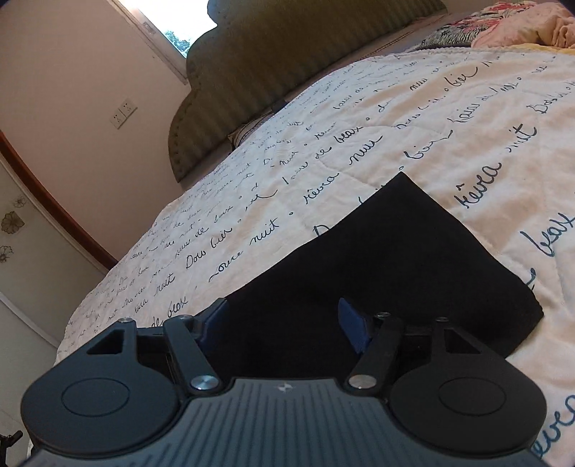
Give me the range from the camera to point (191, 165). 139.3cm.
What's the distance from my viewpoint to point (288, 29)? 112.1cm.
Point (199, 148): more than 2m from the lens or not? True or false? False.
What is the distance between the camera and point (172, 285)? 32.6cm.
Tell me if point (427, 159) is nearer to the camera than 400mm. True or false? True.
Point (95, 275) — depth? 142.2cm.
